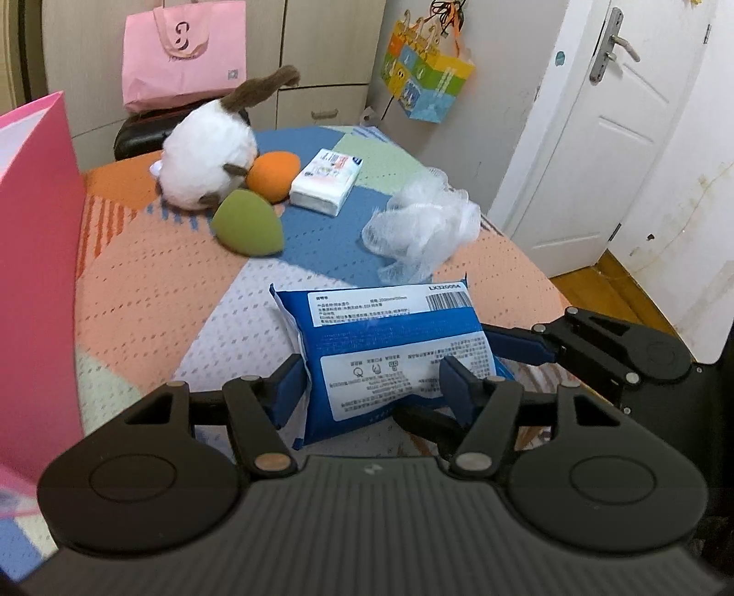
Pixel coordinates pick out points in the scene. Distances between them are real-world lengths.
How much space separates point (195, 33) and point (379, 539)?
3.029 ft

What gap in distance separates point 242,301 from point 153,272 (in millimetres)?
72

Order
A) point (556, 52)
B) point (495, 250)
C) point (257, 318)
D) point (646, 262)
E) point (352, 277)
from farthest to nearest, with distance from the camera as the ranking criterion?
point (646, 262)
point (556, 52)
point (495, 250)
point (352, 277)
point (257, 318)

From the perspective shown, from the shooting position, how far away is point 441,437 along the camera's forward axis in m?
0.135

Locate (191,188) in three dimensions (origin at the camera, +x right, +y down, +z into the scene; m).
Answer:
(-0.128, -0.068, 0.214)

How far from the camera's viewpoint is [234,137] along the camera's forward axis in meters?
0.216

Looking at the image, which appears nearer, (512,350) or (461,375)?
(461,375)

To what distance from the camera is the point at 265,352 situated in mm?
178

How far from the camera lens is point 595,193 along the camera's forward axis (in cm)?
95.8

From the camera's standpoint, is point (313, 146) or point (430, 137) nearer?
point (313, 146)

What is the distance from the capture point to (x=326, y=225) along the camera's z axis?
0.848ft

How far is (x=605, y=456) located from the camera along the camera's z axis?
52 mm

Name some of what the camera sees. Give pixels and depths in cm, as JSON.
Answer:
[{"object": "green sponge", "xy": [248, 225], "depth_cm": 20.9}, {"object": "blue wipes pack", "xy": [390, 349], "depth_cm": 15.6}, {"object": "patchwork table", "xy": [152, 294], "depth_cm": 18.7}, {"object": "orange sponge", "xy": [273, 170], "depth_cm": 24.8}, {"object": "white plush toy", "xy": [207, 156], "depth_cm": 20.8}, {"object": "white tissue pack", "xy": [326, 181], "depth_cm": 26.1}]

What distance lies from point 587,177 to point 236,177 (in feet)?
3.389

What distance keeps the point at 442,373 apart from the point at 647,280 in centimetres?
165.0

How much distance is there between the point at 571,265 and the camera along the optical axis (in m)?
1.293

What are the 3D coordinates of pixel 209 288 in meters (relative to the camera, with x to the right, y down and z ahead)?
(-0.101, 0.003, 0.200)

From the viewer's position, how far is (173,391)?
82 millimetres
